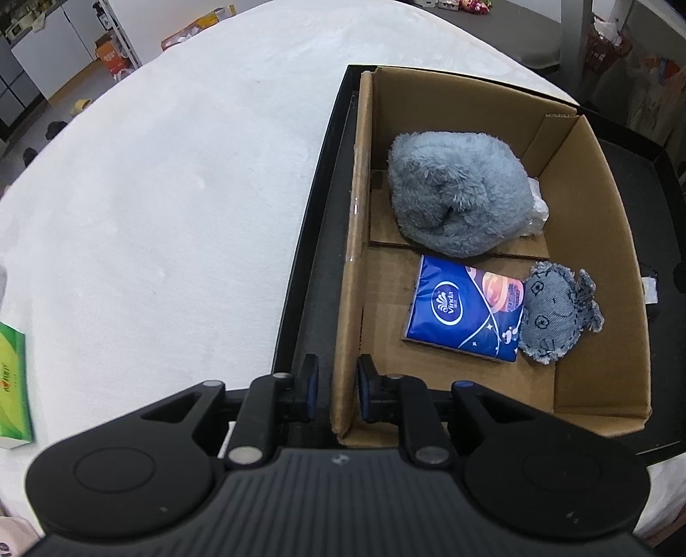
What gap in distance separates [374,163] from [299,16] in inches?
15.79

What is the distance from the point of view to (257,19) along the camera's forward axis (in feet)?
1.298

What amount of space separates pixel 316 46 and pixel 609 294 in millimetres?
426

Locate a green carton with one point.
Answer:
[13,377]

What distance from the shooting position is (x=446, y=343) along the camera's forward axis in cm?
16.5

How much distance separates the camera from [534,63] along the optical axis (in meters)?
0.344

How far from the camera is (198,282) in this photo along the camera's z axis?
224 mm

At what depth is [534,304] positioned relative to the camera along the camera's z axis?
0.170 m

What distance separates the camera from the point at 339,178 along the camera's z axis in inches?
9.53

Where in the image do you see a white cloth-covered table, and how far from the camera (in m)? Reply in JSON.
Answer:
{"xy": [171, 193], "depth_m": 0.262}

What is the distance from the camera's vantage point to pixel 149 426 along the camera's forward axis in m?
0.061

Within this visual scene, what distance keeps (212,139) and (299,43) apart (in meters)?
0.210

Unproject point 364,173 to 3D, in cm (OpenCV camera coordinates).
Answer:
(1.1, -4.8, 12.9)

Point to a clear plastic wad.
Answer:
[537,205]

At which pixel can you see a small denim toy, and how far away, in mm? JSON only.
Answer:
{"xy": [557, 312], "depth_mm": 156}

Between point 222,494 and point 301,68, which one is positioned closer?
point 222,494

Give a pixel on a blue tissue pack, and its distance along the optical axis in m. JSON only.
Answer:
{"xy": [463, 312], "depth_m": 0.167}

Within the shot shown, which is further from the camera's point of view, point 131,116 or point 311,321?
point 131,116

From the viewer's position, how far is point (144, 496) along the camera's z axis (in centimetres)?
4.0

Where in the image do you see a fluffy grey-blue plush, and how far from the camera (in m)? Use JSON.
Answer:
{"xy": [454, 193], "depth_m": 0.152}

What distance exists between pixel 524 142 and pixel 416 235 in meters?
0.108

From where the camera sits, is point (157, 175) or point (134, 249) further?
point (157, 175)

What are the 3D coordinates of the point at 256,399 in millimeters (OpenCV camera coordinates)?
(-23, 31, 83)
